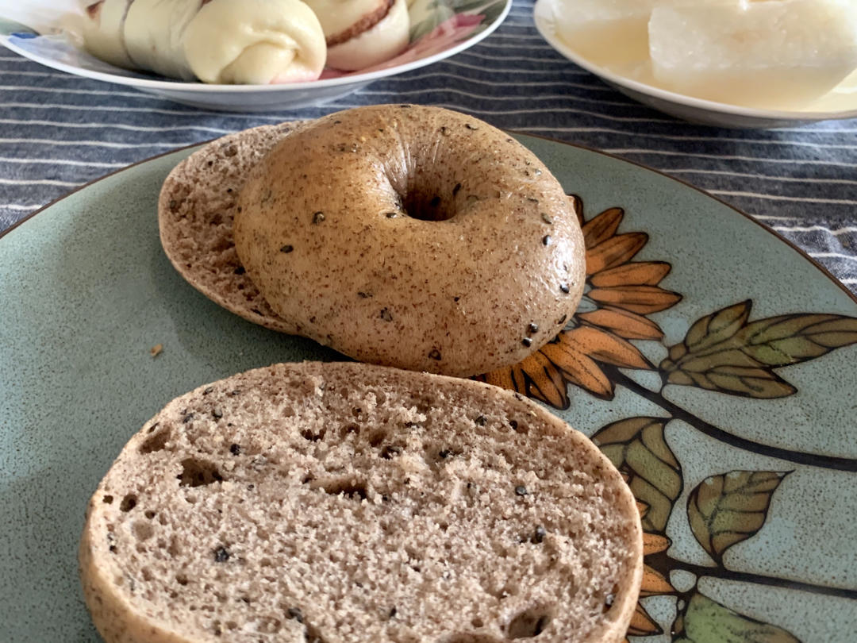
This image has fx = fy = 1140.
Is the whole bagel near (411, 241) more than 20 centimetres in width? no
